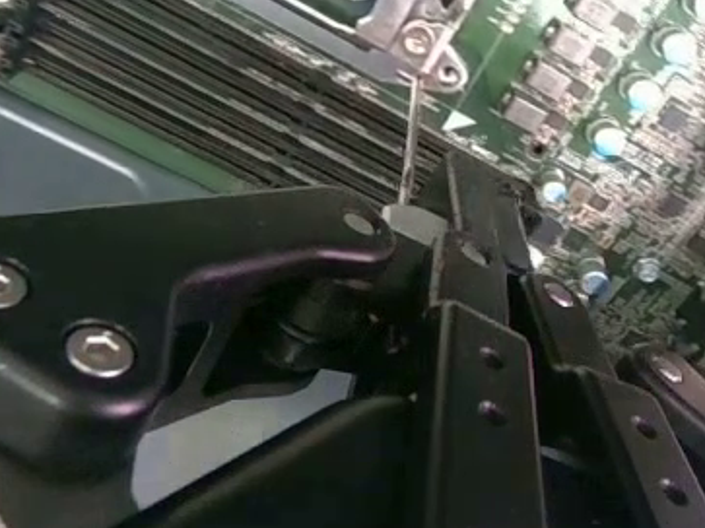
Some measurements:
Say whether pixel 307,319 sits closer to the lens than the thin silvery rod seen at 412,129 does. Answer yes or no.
yes
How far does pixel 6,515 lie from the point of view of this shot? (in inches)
It's roughly 2.6 inches from the lens.
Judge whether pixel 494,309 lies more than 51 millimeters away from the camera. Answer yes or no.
yes
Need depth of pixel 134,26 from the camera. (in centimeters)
It's about 20.1 centimeters away.
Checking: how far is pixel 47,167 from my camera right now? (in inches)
Estimated at 8.4 inches.
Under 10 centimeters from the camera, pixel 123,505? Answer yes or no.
yes
